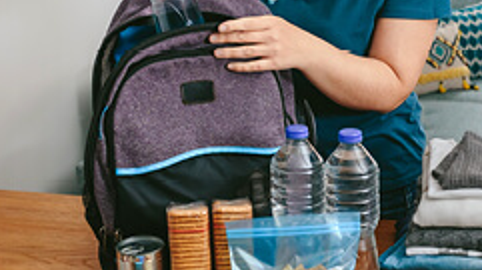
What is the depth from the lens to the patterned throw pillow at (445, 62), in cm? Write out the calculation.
Edges: (443, 21), (442, 93)
Real size parallel to the image plane ≈ 29.3 cm
Size in the image = √((443 - 442)² + (93 - 21)²) = 72 px
Focal length ≈ 880 px
Distance = focal length × real size / size in the image = 880 × 29.3 / 72 = 358.1 cm
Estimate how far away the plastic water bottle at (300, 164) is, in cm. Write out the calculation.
Edges: (294, 123), (297, 214)
Real size parallel to the image plane ≈ 12.0 cm
Size in the image = √((297 - 294)² + (214 - 123)²) = 91 px
Distance = focal length × real size / size in the image = 880 × 12.0 / 91 = 116.0 cm
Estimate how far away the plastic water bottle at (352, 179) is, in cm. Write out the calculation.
Edges: (361, 131), (361, 226)
Real size parallel to the image plane ≈ 12.7 cm
Size in the image = 226 - 131 = 95 px
Distance = focal length × real size / size in the image = 880 × 12.7 / 95 = 117.6 cm
